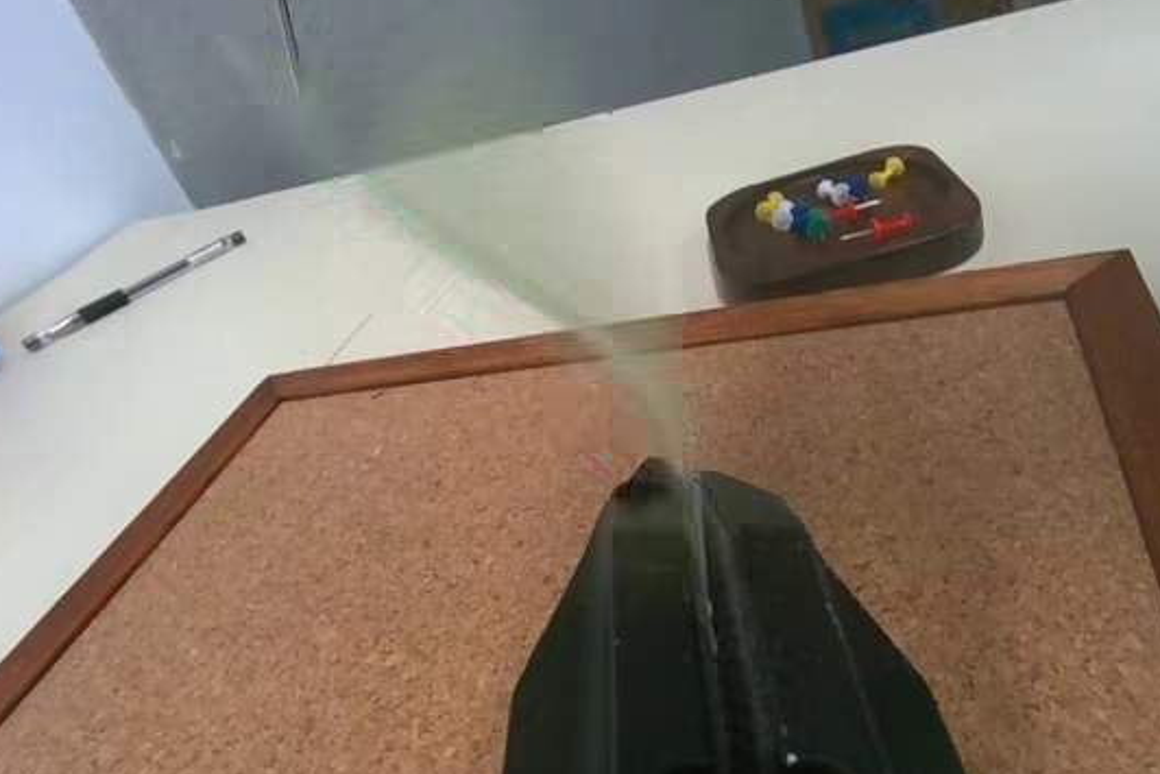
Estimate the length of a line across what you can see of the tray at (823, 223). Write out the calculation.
Physical span ≈ 9.2 cm
Endpoints: (710, 240), (979, 201)
Span in the image = sqrt((979 - 710)^2 + (240 - 201)^2) = 272 px
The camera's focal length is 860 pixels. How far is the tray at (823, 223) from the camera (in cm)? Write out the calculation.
Depth = focal length * physical span / span in the image = 860 * 9.2 / 272 = 29.1 cm
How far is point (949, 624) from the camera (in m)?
0.15
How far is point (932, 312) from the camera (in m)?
0.23
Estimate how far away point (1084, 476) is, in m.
0.17
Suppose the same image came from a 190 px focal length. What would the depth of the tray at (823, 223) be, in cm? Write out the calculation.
Depth = focal length * physical span / span in the image = 190 * 9.2 / 272 = 6.4 cm
